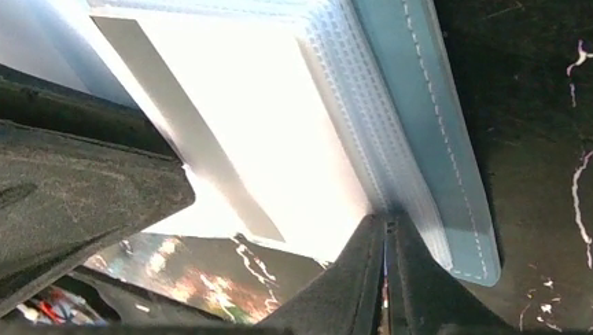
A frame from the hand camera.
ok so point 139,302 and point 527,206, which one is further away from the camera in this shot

Point 139,302.

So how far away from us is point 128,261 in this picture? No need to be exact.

324mm.

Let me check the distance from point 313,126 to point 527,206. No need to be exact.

51mm.

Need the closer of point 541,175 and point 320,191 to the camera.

Point 541,175.

